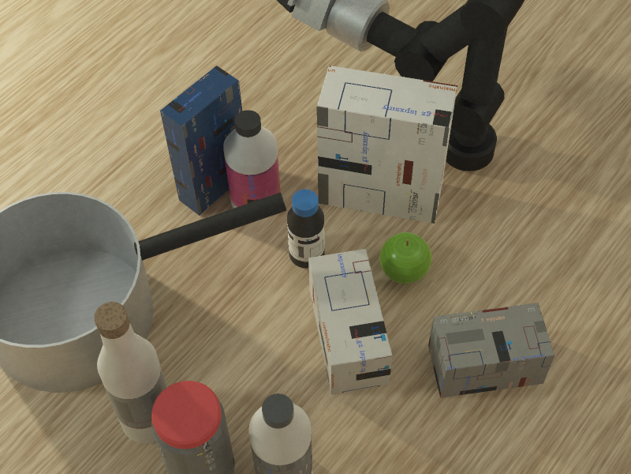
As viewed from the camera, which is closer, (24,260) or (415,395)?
(415,395)

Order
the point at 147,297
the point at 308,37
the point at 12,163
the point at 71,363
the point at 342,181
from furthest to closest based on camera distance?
the point at 308,37 → the point at 12,163 → the point at 342,181 → the point at 147,297 → the point at 71,363

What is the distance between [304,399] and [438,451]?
0.158 m

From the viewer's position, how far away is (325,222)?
4.146 ft

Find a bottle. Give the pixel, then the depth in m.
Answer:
(251, 160), 1.177 m

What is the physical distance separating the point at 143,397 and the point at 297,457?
0.167 metres

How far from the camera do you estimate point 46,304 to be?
1198mm

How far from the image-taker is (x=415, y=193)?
1.217 metres

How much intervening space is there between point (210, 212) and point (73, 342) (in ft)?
0.959

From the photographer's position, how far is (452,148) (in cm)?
128.4

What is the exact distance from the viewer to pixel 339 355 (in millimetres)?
1078

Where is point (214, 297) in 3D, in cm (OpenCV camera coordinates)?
(-12.1, 7.2, 120.5)

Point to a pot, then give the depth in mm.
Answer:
[78, 275], 1220 mm

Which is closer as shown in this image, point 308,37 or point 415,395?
point 415,395

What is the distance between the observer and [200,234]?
1108 mm

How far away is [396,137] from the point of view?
1139 mm

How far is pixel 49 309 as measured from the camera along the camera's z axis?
1.194m

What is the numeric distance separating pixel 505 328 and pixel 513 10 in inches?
13.61

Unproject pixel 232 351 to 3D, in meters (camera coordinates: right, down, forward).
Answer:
(-0.096, 0.132, 1.165)
